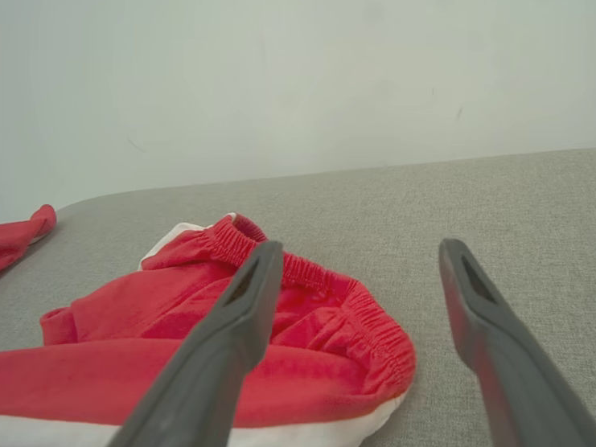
What's the depth of the garment at (x=137, y=374) in this frame? Measure in metres. Approx. 0.176 m
I'd like the distance from the camera to pixel (x=334, y=278). Measure in metres. Approx. 0.220 m
Is pixel (x=397, y=276) less than 0.11 m away from where the picture was taken? (yes/no) No
